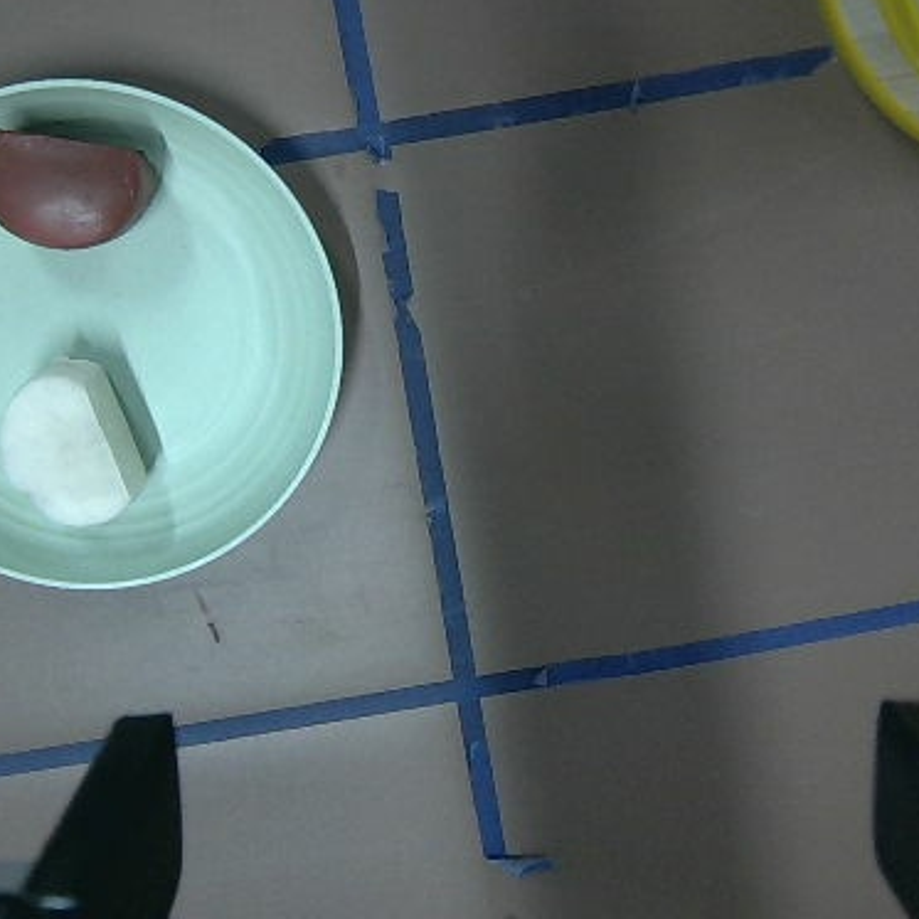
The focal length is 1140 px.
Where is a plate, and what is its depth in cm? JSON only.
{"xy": [208, 314], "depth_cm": 46.1}
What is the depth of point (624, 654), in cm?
49.2
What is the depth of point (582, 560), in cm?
48.5
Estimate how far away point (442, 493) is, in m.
0.479
